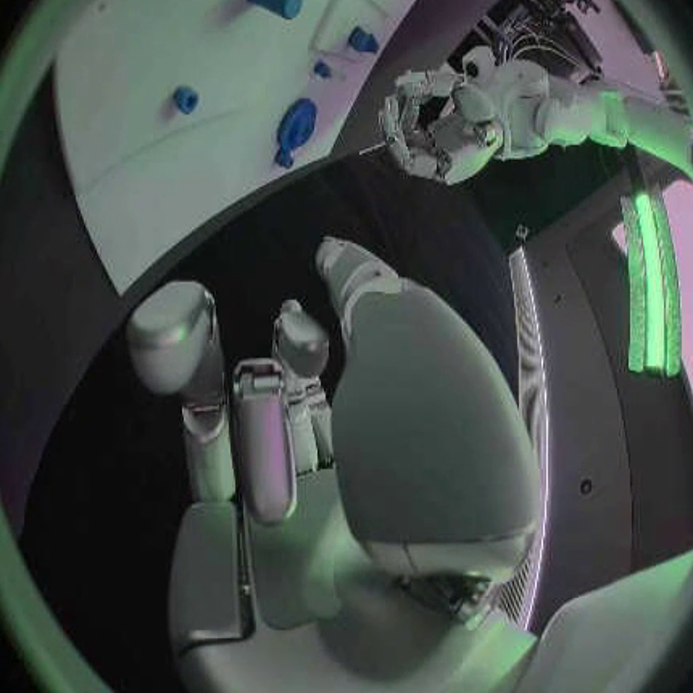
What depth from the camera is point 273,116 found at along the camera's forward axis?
0.18m

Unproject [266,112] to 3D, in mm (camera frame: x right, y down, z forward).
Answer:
(-85, -193, 165)

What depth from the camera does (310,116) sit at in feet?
0.68

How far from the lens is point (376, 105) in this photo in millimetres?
345

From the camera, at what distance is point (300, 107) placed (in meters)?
0.19

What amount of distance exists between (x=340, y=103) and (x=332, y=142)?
8.3cm

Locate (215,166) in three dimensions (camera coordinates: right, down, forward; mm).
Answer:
(-132, -141, 164)

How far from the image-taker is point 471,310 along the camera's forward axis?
4.010ft

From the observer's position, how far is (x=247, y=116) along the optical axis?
5.94 inches

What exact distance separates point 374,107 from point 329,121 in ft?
0.54

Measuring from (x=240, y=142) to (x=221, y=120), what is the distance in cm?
4.1

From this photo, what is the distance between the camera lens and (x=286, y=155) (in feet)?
0.77

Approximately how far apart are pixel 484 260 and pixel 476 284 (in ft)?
1.37

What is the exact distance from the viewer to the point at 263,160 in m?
0.22

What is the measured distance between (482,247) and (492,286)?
0.32 metres

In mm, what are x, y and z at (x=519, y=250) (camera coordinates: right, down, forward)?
(2032, -895, 1960)

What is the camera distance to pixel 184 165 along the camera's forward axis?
130mm
